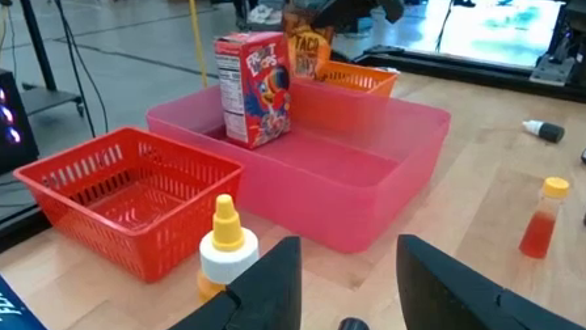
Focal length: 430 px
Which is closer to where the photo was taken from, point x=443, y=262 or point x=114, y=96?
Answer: Point x=443, y=262 sits closer.
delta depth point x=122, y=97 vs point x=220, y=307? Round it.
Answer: Roughly 290cm farther from the camera.
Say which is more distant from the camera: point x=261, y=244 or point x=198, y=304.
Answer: That would be point x=261, y=244.
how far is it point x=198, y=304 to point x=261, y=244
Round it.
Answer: It's about 8cm.
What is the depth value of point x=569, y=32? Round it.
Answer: Somewhere near 70cm.
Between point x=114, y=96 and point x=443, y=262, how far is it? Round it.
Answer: About 322cm.
